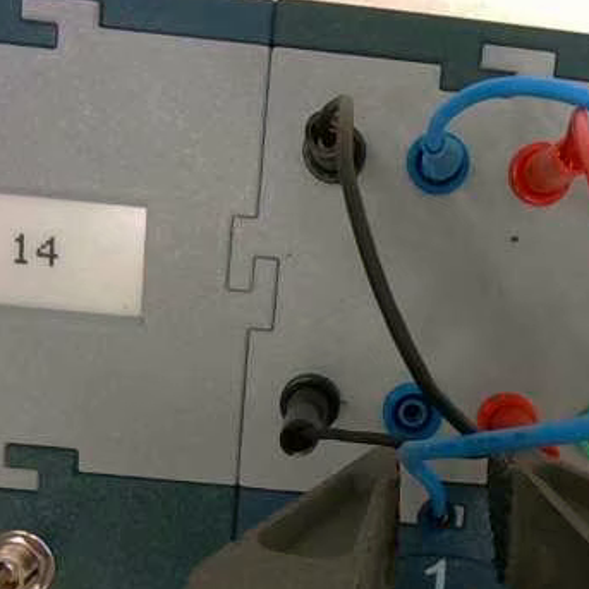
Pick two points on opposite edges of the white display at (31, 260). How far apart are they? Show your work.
Physical size ≈ 2.5 cm
Edge pixels: (27, 307), (38, 197)
Size in the image = √((38 - 27)² + (307 - 197)²) = 111 px
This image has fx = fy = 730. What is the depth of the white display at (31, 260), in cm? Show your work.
Depth = focal length · physical size / size in the image = 730 · 2.5 / 111 = 16.4 cm
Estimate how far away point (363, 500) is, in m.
0.10
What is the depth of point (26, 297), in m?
0.17
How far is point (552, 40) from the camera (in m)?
0.16
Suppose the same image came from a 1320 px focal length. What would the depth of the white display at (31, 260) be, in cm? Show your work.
Depth = focal length · physical size / size in the image = 1320 · 2.5 / 111 = 29.7 cm
